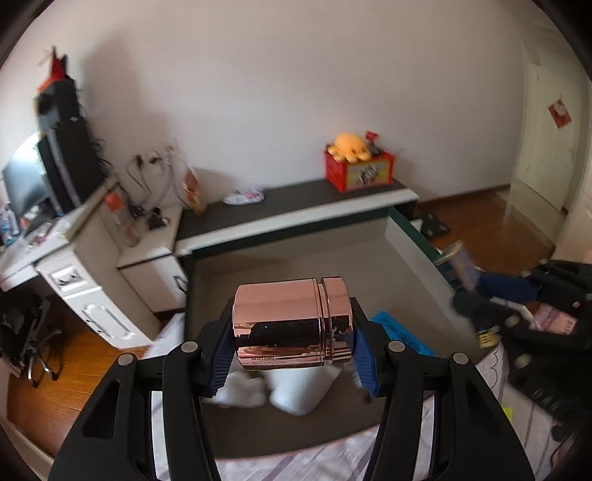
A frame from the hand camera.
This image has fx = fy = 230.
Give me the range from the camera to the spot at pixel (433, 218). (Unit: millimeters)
1493 millimeters
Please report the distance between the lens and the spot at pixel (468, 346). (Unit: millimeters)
170 millimeters
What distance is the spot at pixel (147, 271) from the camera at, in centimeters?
85 centimeters
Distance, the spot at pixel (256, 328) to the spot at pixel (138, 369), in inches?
2 inches
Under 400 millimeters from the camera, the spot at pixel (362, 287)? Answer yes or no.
Yes
